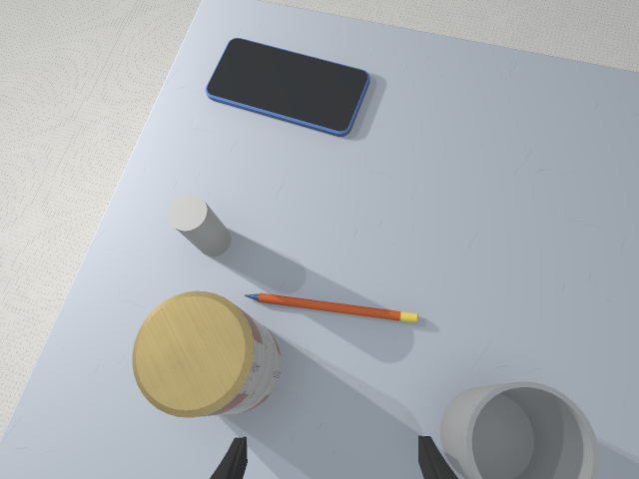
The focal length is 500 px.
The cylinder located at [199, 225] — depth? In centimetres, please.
37
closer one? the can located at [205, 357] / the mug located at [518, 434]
can
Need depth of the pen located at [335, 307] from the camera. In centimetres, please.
40
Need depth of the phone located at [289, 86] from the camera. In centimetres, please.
47
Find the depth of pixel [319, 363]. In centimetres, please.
40
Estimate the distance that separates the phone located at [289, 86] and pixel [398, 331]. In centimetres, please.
24
